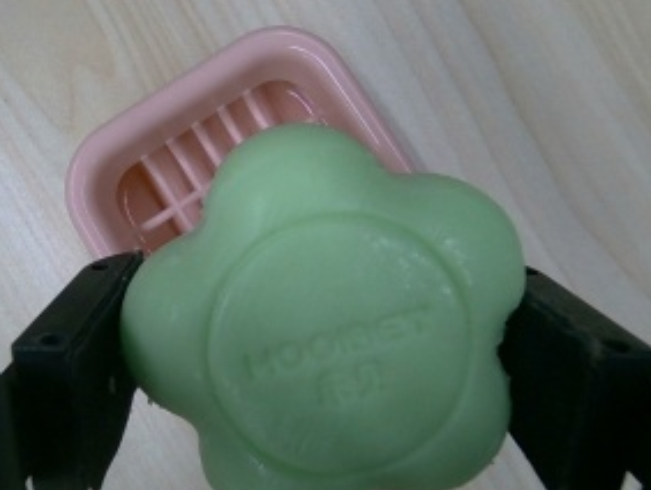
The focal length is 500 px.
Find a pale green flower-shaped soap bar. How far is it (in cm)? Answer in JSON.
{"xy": [315, 313], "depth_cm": 6.8}
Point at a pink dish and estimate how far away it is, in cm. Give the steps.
Pixel: (278, 79)
Edge pixels: (68, 184), (363, 91)
Size in the image = √((363 - 68)² + (184 - 91)²) = 309 px
Actual size ≈ 8.3 cm
Distance from the camera = focal length · actual size / size in the image = 500 · 8.3 / 309 = 13.4 cm
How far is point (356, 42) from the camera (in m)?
0.166
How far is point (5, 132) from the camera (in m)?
0.169
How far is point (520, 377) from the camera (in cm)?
7.8
